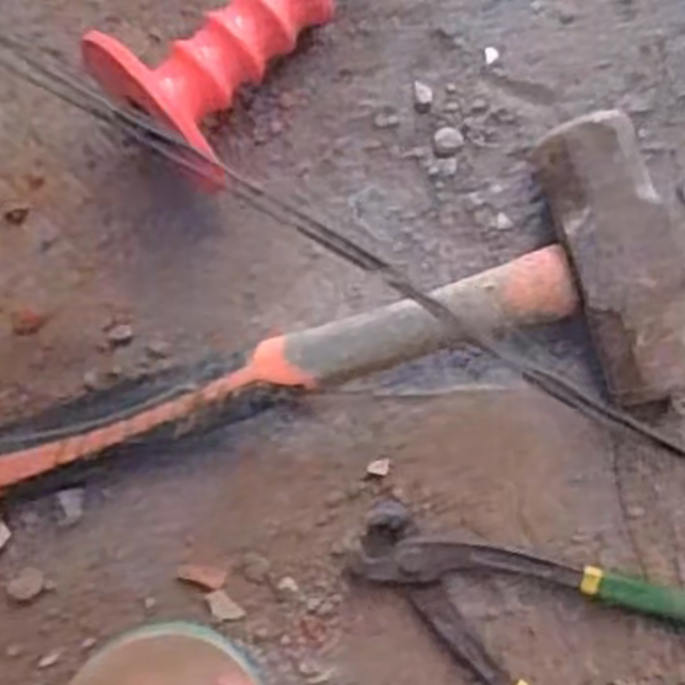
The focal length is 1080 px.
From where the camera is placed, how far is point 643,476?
1.542 ft

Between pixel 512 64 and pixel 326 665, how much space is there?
0.280 meters

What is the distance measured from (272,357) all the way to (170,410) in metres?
0.049

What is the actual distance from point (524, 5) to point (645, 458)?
0.677 feet

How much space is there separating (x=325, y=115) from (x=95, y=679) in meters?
0.265

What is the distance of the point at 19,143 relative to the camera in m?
0.495

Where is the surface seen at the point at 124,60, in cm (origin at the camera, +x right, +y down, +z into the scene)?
(-8.2, -10.6, 42.7)

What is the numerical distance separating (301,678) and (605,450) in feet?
0.566

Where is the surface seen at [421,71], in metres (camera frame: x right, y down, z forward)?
(0.035, -0.118, 0.480)

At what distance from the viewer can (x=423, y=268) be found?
486 millimetres

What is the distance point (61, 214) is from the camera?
0.497 metres

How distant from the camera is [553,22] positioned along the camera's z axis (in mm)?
474

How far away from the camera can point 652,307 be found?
433mm

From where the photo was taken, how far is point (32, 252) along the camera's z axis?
498mm

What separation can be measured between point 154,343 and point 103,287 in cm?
3.4

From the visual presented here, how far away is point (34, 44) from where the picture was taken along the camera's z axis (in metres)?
0.493

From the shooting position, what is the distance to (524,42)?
475 millimetres

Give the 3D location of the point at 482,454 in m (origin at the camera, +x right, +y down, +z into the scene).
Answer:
(0.063, 0.050, 0.478)
